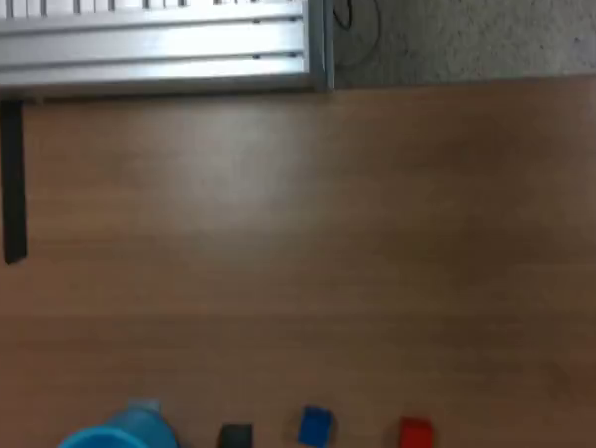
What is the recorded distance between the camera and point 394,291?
1.798ft

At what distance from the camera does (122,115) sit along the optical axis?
569 mm

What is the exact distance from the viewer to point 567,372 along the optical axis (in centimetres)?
53.5

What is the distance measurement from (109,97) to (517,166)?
1.239 ft

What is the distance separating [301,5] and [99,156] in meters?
0.235

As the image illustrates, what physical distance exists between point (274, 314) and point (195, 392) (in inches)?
4.12

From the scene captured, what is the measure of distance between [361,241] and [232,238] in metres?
0.119

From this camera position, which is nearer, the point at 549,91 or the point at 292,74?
the point at 292,74

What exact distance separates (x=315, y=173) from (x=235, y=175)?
74 mm

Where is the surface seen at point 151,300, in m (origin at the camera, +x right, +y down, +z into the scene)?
(-0.138, 0.072, 0.570)

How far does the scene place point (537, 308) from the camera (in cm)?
53.7

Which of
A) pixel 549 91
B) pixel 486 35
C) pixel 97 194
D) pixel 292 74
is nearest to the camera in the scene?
pixel 292 74

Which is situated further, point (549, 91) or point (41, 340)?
point (41, 340)

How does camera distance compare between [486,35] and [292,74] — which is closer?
[292,74]

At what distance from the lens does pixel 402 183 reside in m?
0.546

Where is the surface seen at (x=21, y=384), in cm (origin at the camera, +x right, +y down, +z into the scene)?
(-26.5, 15.3, 58.4)

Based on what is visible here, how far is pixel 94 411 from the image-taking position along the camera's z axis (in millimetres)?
578

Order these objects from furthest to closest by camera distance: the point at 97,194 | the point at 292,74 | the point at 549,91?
the point at 97,194 → the point at 549,91 → the point at 292,74

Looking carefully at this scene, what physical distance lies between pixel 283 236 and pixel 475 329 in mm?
192

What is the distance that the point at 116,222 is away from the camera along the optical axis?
572 millimetres

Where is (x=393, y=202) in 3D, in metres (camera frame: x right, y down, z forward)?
(0.087, -0.020, 0.547)

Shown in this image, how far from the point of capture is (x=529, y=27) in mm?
1247

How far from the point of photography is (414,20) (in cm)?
126.6
